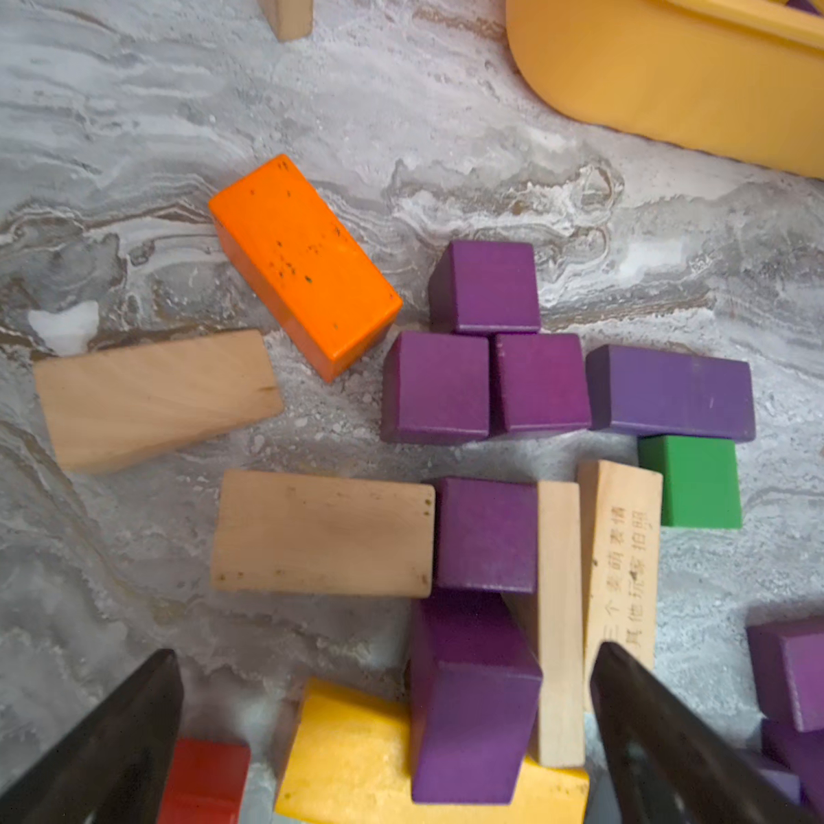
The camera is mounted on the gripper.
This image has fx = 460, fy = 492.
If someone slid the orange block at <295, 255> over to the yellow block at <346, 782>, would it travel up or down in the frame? down
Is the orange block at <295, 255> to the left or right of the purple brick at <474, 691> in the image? left
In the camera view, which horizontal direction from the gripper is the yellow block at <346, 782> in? left
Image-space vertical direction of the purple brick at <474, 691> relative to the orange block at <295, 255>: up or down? down
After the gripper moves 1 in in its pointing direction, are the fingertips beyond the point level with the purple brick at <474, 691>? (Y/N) Y
